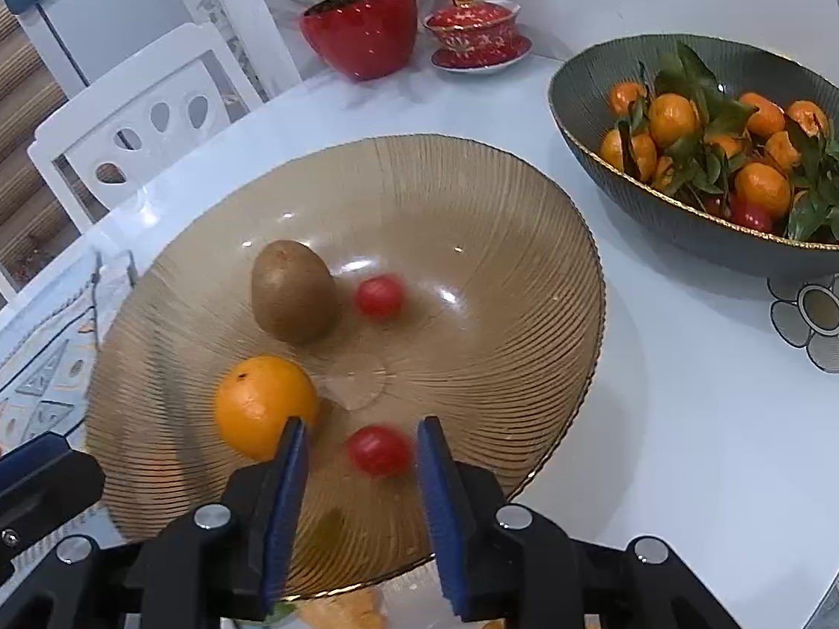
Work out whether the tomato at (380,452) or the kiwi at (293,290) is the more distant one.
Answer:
the kiwi
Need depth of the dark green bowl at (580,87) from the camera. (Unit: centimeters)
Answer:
28.4 centimeters
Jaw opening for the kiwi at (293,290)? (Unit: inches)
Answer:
2.0 inches
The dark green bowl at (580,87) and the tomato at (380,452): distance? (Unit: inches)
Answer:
11.4 inches
